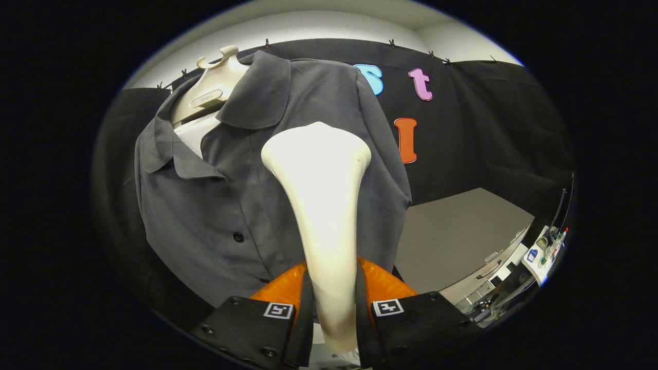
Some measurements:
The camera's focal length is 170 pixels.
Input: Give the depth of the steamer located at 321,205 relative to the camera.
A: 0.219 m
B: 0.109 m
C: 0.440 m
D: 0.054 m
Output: B
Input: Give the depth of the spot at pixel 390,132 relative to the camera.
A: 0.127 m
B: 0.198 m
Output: B
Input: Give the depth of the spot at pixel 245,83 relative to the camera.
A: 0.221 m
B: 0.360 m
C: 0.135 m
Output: C
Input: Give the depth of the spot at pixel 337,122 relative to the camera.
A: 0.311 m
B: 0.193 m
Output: B
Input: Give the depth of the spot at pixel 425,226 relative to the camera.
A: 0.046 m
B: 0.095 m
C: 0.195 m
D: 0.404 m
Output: D
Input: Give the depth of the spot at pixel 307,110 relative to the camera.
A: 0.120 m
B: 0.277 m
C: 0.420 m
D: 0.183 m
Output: D
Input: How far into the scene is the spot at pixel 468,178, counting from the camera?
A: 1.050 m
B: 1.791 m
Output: A
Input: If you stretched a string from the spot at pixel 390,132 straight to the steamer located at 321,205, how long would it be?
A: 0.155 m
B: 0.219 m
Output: A
